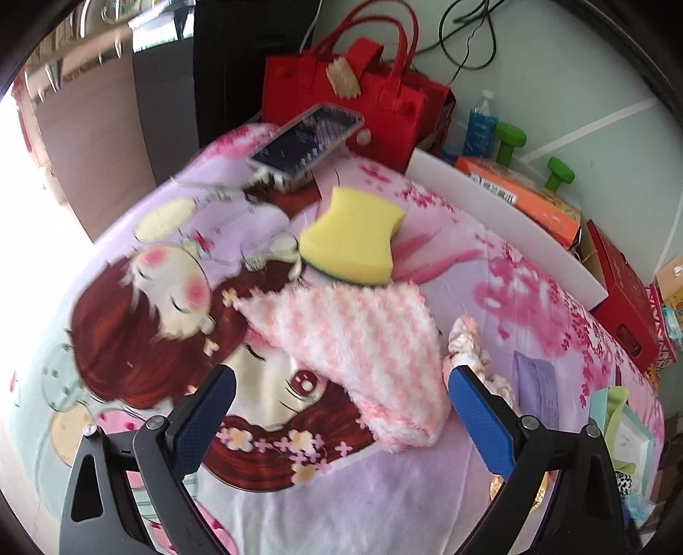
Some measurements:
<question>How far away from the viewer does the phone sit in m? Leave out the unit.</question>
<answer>0.285</answer>
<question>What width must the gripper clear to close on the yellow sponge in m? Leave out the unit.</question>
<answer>0.066</answer>
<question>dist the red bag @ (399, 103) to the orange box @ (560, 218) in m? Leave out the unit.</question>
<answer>0.286</answer>
